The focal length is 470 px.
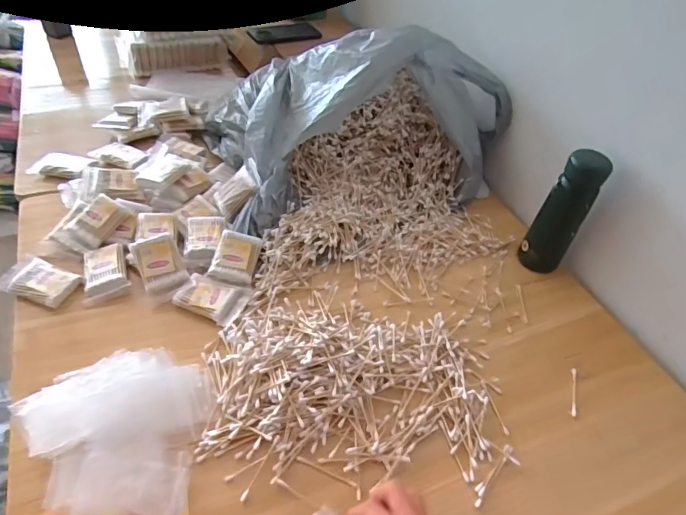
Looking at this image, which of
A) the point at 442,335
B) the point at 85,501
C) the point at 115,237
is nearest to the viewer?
the point at 85,501

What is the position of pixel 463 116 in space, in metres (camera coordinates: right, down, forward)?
(0.188, -0.219, 0.733)

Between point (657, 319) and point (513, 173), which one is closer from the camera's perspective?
point (657, 319)

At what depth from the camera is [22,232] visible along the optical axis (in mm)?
682

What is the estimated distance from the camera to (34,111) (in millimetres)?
899

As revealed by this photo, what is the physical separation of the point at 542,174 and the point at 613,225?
6.03 inches

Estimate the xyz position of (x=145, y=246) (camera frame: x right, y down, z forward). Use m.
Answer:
(-0.255, -0.014, 0.607)

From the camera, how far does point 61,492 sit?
0.447 m

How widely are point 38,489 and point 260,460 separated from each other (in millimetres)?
209

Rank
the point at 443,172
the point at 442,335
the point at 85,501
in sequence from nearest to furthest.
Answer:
1. the point at 85,501
2. the point at 442,335
3. the point at 443,172

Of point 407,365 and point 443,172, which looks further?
point 443,172

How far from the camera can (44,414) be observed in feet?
1.524

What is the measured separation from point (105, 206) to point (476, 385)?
1.793ft

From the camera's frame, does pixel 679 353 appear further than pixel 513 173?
No

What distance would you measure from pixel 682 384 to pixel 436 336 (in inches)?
11.33

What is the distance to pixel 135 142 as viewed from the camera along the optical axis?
837 millimetres

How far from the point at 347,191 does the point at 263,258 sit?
189 mm

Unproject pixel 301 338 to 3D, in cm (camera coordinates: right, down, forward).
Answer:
(-4.9, 9.5, 55.5)

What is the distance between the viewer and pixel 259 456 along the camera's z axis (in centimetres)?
48.5

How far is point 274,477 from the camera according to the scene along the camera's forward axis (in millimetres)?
471

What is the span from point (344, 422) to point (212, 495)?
5.86 inches

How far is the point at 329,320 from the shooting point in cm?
58.9

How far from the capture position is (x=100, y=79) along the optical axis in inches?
47.36
